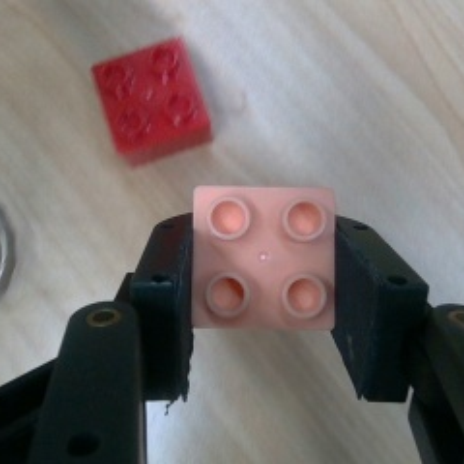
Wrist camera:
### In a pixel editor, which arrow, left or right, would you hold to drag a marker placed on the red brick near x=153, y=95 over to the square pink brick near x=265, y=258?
right

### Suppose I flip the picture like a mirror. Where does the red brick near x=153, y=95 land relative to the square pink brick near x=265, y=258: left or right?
right

